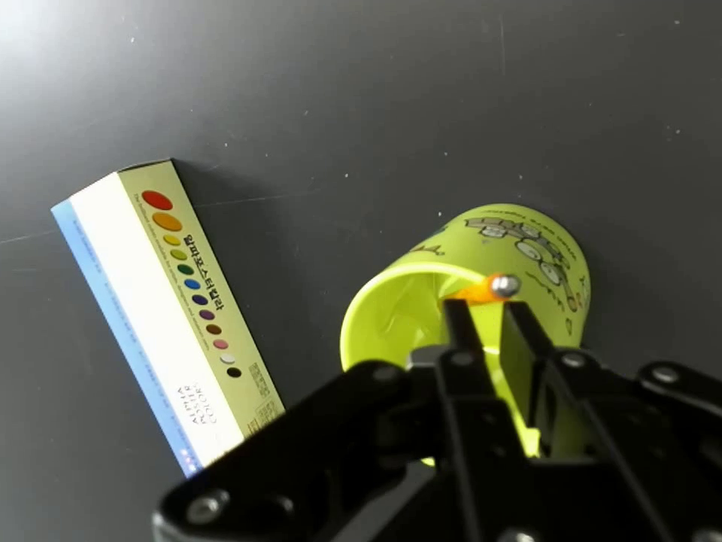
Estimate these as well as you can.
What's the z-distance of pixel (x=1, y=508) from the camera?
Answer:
Approximately 66.4 cm.
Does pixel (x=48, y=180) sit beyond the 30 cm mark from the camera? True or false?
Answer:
True
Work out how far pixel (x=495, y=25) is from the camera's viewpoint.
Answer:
24.4 cm or so.
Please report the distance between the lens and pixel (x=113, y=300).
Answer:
It's about 36.2 cm away.
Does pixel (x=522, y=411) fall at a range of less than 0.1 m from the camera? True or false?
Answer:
False
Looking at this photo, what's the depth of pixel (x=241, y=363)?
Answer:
Maybe 36.5 cm.
